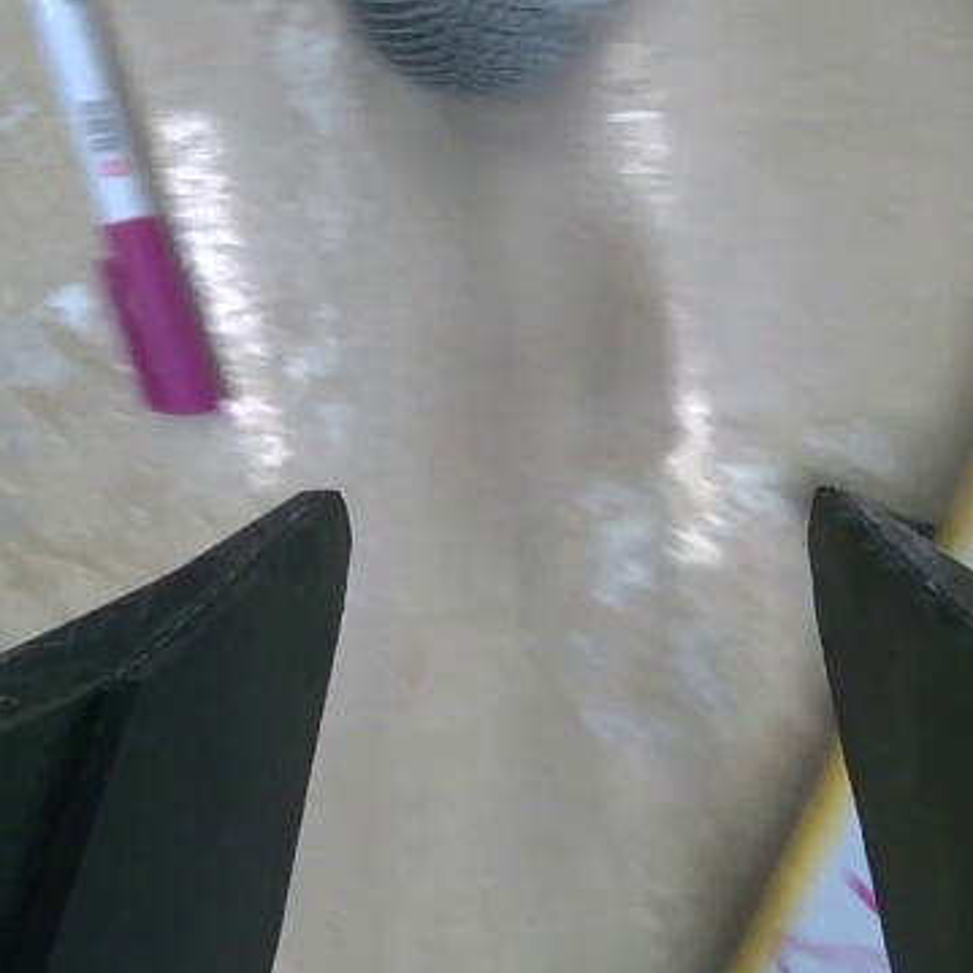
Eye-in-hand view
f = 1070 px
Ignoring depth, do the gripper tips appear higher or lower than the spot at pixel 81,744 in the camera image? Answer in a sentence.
In the camera image, the gripper tips appear higher than the spot at pixel 81,744.

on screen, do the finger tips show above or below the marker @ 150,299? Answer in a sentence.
The finger tips appear below the marker @ 150,299 in the frame.

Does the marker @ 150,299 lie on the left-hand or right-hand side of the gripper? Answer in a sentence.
Relative to my fingers, the marker @ 150,299 is on my left.

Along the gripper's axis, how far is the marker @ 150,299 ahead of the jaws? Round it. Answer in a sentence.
The forward offset of the marker @ 150,299 from the gripper's fingertips along the gripper's axis is 7 cm.

